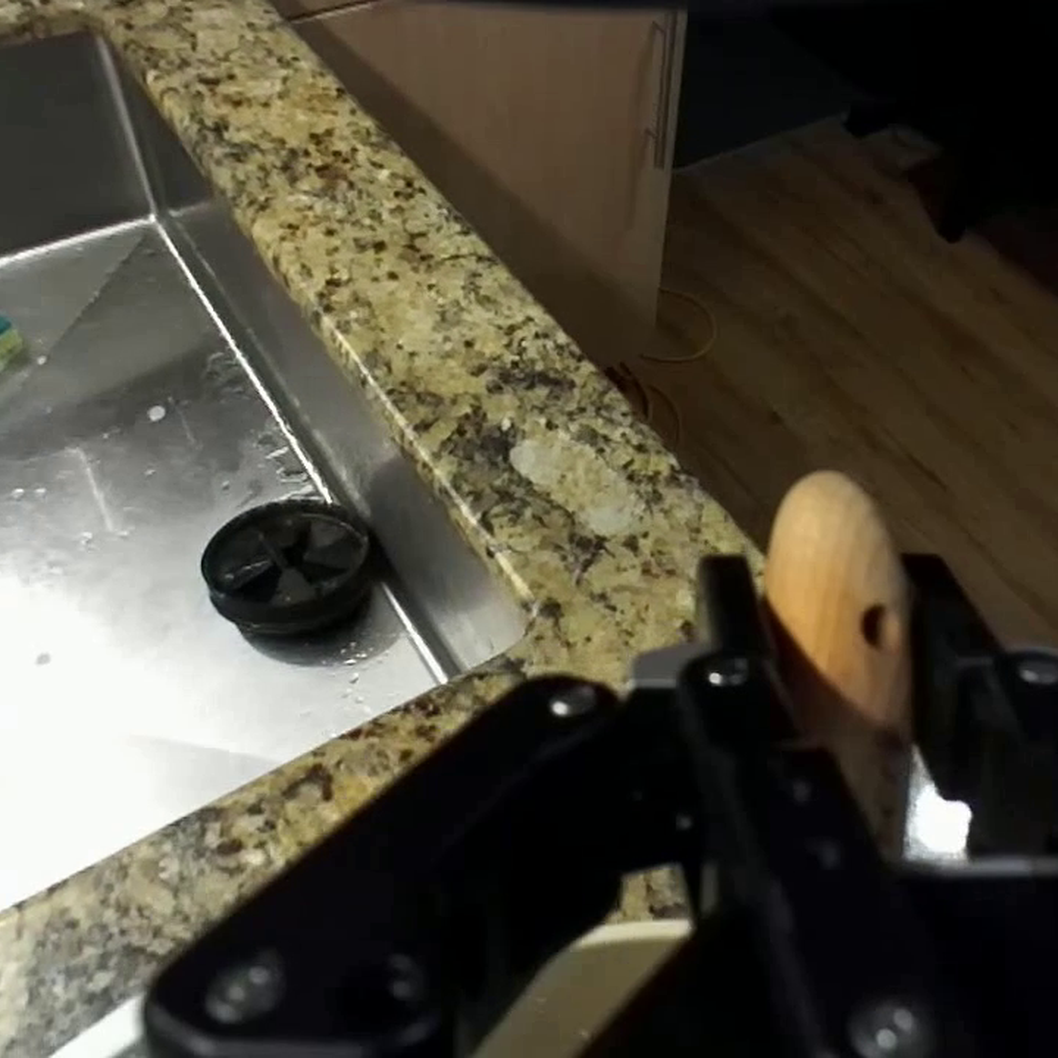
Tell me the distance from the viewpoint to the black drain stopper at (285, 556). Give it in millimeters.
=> 561
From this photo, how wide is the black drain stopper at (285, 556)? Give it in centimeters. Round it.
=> 8
